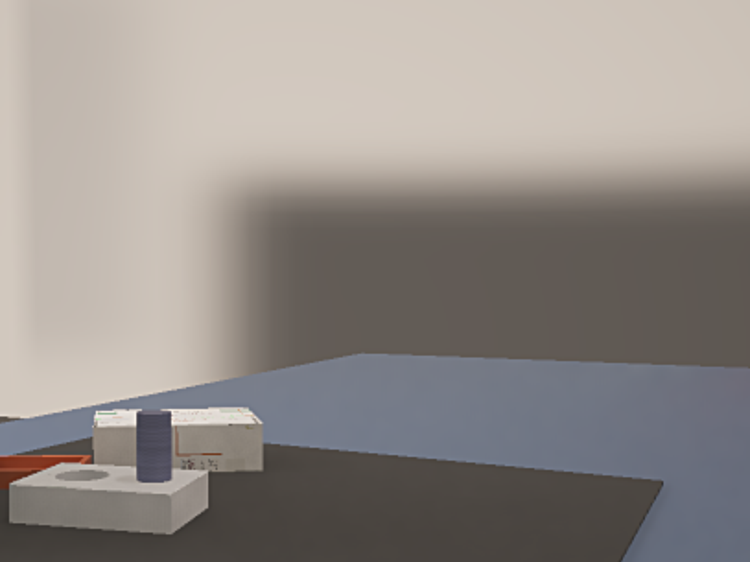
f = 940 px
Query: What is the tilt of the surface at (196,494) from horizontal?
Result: 90°.
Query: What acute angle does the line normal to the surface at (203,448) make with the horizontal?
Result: 0°.
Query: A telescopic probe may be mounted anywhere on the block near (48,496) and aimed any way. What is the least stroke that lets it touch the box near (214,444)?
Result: 6.0 cm.
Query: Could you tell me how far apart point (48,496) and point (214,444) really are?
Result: 15.8 cm.
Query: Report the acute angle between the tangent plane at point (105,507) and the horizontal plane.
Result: 90°.
